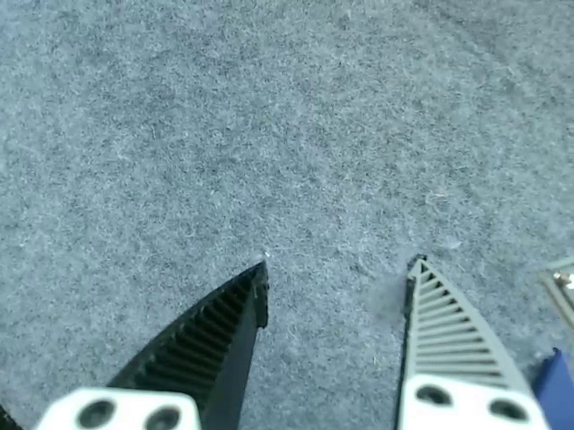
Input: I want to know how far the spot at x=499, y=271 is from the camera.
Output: Roughly 0.19 m from the viewpoint.
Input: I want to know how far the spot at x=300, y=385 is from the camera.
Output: Roughly 0.20 m from the viewpoint.
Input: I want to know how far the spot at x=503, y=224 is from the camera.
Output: Roughly 0.20 m from the viewpoint.
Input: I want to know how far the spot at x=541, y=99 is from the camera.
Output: Roughly 0.20 m from the viewpoint.
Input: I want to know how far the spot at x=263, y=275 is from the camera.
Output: Roughly 0.13 m from the viewpoint.
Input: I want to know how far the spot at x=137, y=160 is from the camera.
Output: Roughly 0.22 m from the viewpoint.
